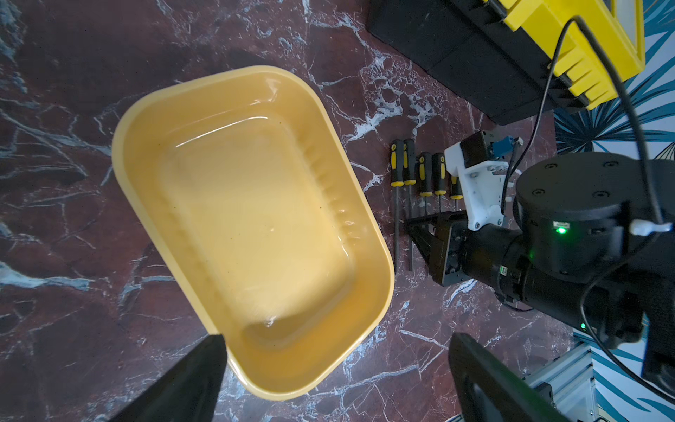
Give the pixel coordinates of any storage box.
(146, 153)
